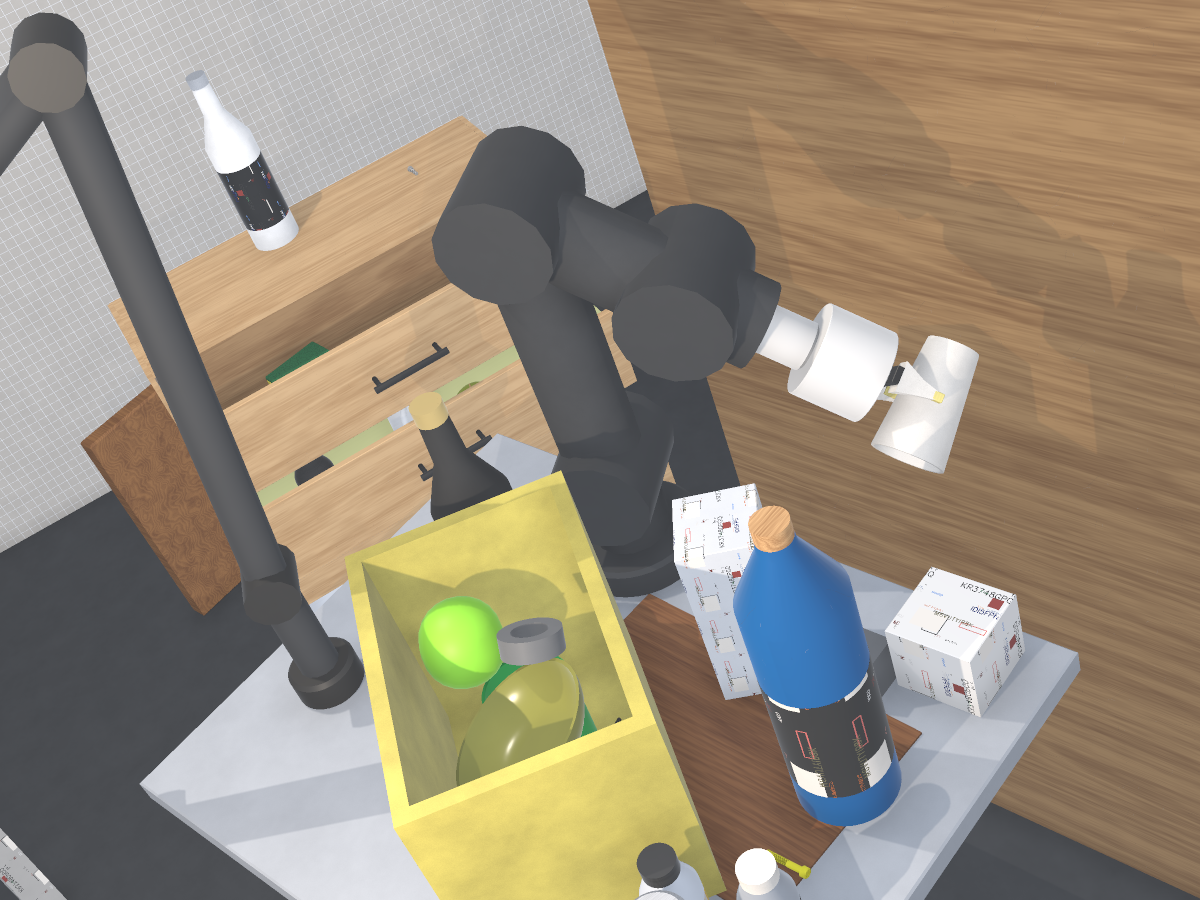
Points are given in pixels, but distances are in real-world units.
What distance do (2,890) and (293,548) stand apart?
0.960 meters

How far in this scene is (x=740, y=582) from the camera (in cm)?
113.4

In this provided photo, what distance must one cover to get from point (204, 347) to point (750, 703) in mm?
1280

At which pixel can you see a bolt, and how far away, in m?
[792, 865], 1.232 m

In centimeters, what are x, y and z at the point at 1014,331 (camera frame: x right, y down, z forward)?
(43.0, -12.3, 161.1)

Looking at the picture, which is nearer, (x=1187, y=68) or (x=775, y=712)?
(x=775, y=712)

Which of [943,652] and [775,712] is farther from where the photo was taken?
[943,652]

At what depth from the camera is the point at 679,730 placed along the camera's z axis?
54.02 inches

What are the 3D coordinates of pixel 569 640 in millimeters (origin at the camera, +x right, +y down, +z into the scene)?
(-28, 176, 1437)

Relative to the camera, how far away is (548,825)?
1.138 m

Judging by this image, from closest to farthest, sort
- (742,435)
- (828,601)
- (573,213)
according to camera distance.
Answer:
1. (828,601)
2. (573,213)
3. (742,435)

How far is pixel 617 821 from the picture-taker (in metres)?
1.155

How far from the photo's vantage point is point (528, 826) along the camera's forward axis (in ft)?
3.719

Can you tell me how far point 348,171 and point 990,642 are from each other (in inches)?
97.43

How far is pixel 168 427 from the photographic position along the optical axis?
2.954m

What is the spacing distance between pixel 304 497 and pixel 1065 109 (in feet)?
4.325

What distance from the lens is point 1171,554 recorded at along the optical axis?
168.5cm

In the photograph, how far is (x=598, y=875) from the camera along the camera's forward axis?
1.188m
